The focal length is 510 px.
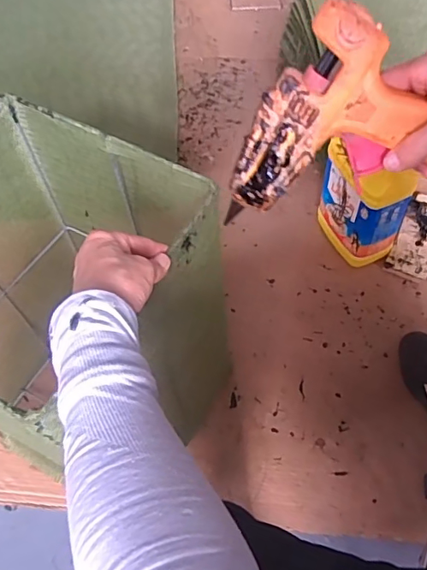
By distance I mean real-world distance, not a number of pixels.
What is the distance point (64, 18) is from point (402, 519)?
4.249 feet

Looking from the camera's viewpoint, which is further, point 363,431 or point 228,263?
point 228,263

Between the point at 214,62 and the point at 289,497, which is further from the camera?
the point at 214,62

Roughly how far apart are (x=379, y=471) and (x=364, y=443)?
1.81 inches

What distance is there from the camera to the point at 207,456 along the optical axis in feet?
2.46

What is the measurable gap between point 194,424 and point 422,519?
36.1 cm

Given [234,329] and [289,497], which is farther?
[234,329]

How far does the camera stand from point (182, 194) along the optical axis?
545 millimetres

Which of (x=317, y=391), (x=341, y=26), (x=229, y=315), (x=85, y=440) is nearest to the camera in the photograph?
(x=85, y=440)

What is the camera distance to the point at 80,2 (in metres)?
1.33

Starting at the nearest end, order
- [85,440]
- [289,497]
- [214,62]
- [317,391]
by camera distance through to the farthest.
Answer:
[85,440] → [289,497] → [317,391] → [214,62]

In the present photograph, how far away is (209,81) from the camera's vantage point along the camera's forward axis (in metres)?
1.21

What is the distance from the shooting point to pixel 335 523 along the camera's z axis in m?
0.69

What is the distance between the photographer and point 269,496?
2.351ft

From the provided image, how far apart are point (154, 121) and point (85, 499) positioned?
95.8 cm

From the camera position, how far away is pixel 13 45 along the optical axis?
1247 mm

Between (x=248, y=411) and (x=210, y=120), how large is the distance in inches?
26.12

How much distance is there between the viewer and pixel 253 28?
4.285ft

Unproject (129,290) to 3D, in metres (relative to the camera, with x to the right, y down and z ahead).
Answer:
(-0.055, 0.008, 0.357)

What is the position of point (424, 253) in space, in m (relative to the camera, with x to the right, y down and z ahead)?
(0.388, -0.049, 0.890)

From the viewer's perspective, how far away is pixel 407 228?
35.47 inches

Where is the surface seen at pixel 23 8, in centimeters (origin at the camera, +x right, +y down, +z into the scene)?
(-42.9, -63.0, 130.0)

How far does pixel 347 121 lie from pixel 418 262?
583 mm
